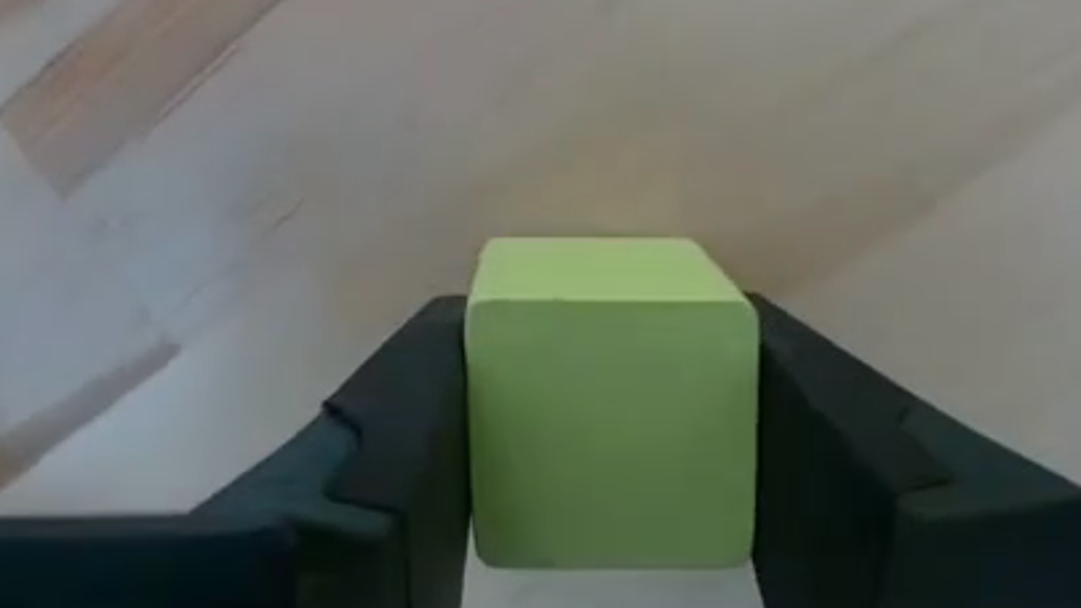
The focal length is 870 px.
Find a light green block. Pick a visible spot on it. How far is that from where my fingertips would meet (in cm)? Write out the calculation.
Where the fingertips would meet: at (596, 342), depth ≈ 11.0 cm
Light green block: at (612, 326), depth ≈ 8.6 cm
Forward = object depth - fingertip depth = 8.6 - 11.0 = -2.4 cm
Right of the fingertips ≈ -0.1 cm
Down from the fingertips ≈ -0.6 cm
Distance = √(forward² + right² + down²) = √((-2.4)² + (-0.1)² + (-0.6)²) = 2.5 cm
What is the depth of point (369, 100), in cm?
11.8
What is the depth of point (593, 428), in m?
0.087
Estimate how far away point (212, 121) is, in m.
0.120
